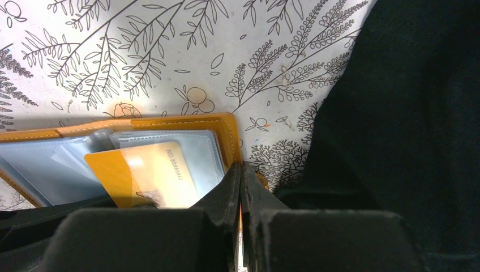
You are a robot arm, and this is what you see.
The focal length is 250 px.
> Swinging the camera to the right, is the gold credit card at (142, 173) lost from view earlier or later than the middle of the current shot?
Earlier
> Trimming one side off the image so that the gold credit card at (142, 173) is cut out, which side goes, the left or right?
Left
